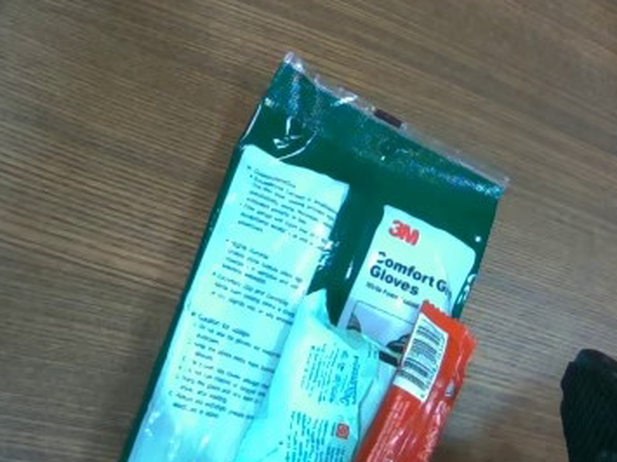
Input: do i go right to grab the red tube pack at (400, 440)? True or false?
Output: True
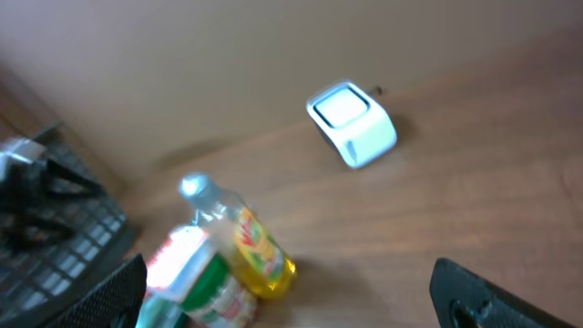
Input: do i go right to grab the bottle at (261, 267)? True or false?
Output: False
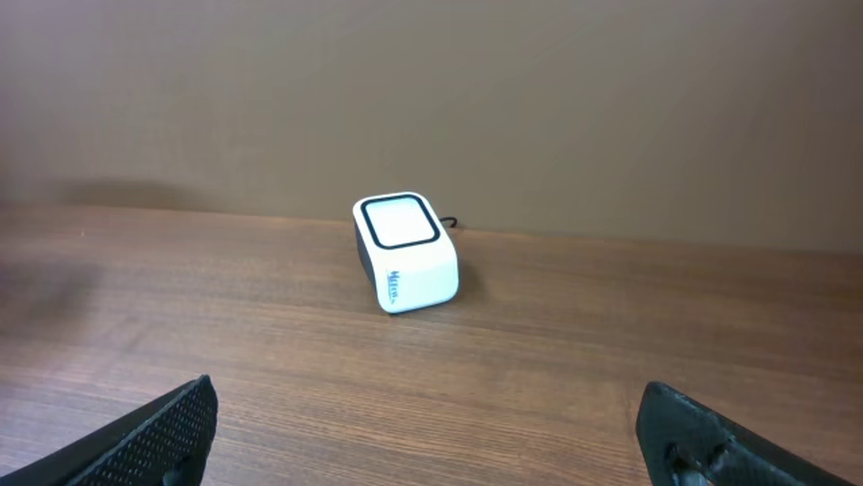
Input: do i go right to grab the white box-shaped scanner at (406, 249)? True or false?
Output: False
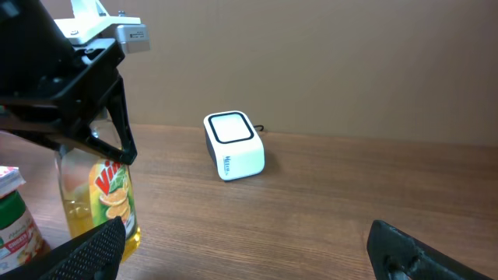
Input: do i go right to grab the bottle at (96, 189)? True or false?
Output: False
